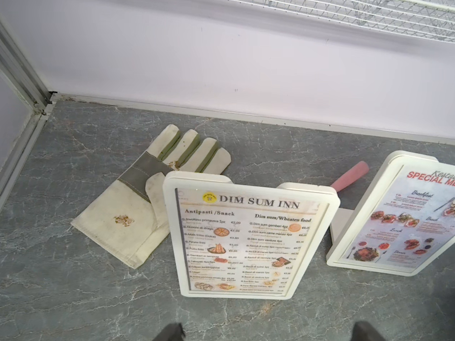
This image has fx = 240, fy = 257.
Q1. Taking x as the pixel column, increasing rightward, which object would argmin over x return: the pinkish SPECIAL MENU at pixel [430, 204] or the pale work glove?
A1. the pale work glove

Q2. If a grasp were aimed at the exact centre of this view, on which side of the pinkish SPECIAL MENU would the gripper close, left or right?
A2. left

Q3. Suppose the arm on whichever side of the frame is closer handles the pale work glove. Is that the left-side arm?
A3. yes

